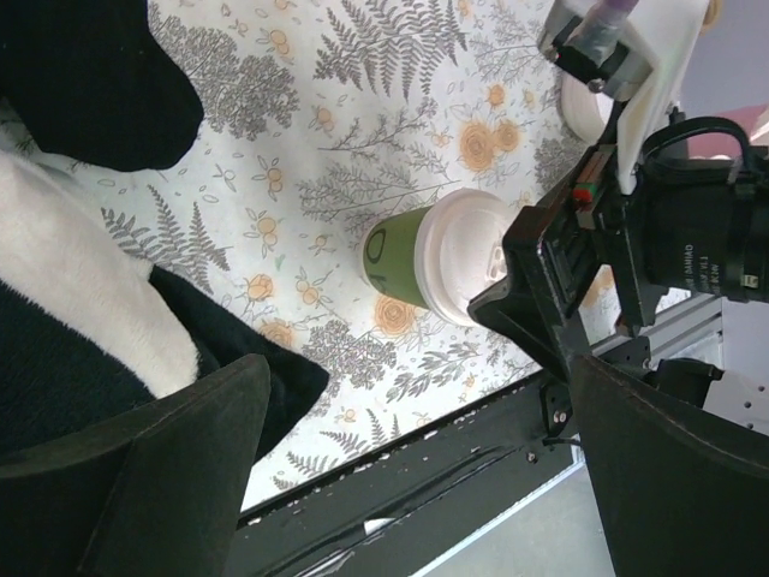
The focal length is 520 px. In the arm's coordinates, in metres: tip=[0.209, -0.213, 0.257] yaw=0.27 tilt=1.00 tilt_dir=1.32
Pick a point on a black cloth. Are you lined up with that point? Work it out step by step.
Black cloth: pixel (67, 57)
Going straight down, the gripper lands at: (208, 306)
Gap right in the picture ≈ -0.074 m
Gap up in the picture ≈ 0.121 m
Picture right, in the arm's axes = (cos(yaw), sin(yaw)) = (cos(0.27), sin(0.27)) = (0.964, 0.267)
Picture up, in the arm's axes = (-sin(yaw), cos(yaw)) = (-0.267, 0.964)
Move = gap right × picture right + gap up × picture up = -0.074 × (0.964, 0.267) + 0.121 × (-0.267, 0.964) = (-0.104, 0.097) m
Target = tip + move = (0.209, -0.213) + (-0.104, 0.097) = (0.105, -0.116) m
Length of the move = √((-0.104)² + 0.097²) = 0.142 m
Lined up (within 0.02 m)? 0.142 ≥ 0.02, so no
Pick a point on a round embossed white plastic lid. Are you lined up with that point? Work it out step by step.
Round embossed white plastic lid: pixel (459, 255)
Going straight down, the gripper lands at: (208, 306)
Gap right in the picture ≈ 0.124 m
Gap up in the picture ≈ 0.033 m
Picture right, in the arm's axes = (cos(yaw), sin(yaw)) = (cos(0.27), sin(0.27)) = (0.964, 0.267)
Picture up, in the arm's axes = (-sin(yaw), cos(yaw)) = (-0.267, 0.964)
Move = gap right × picture right + gap up × picture up = 0.124 × (0.964, 0.267) + 0.033 × (-0.267, 0.964) = (0.111, 0.065) m
Target = tip + move = (0.209, -0.213) + (0.111, 0.065) = (0.320, -0.148) m
Length of the move = √(0.111² + 0.065²) = 0.129 m
Lined up (within 0.02 m)? 0.129 ≥ 0.02, so no
